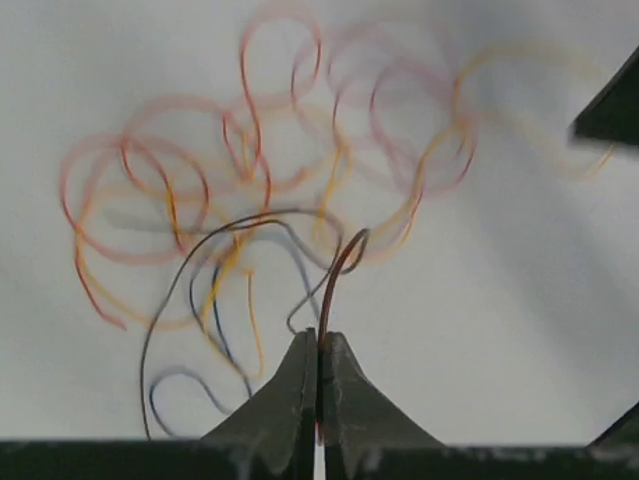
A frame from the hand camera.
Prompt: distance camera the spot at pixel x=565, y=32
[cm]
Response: Looks like 44.9cm.

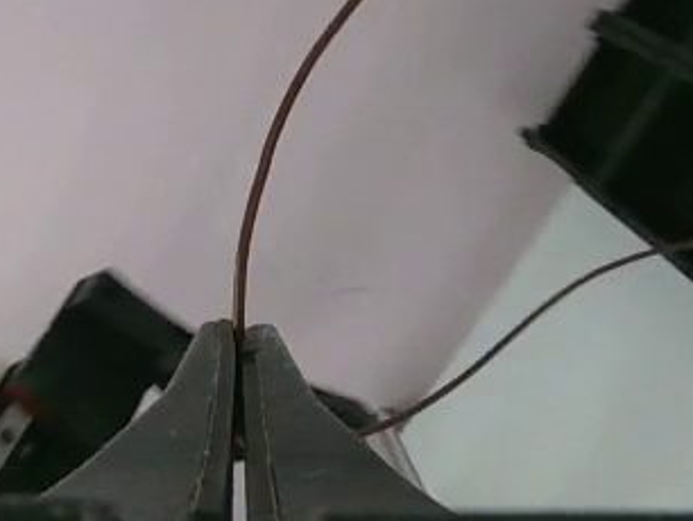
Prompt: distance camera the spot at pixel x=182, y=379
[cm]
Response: Looks like 10.6cm.

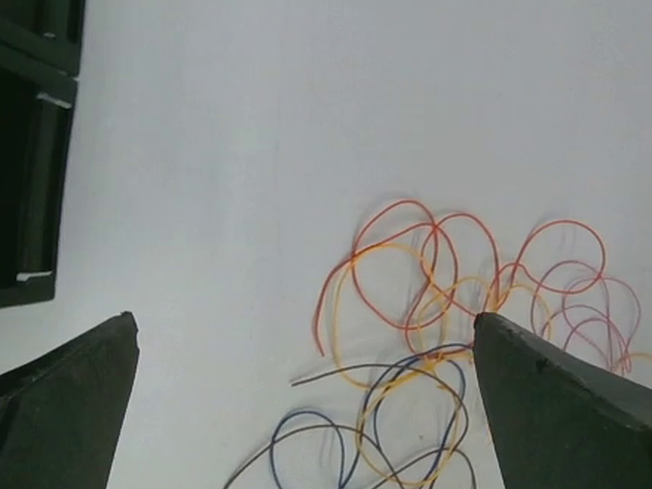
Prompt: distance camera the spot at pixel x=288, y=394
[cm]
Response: Looks like 40.0cm.

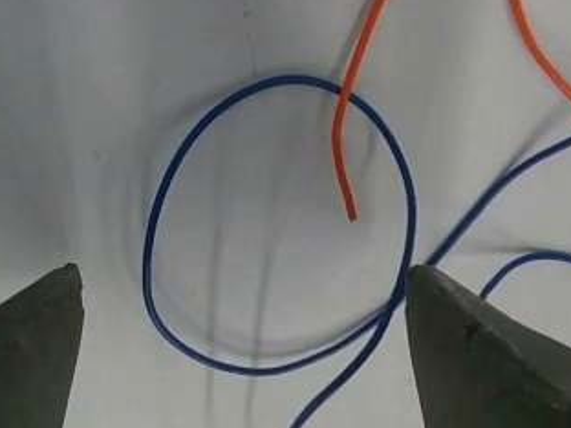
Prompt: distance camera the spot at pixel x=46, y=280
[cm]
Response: Looks like 13.4cm.

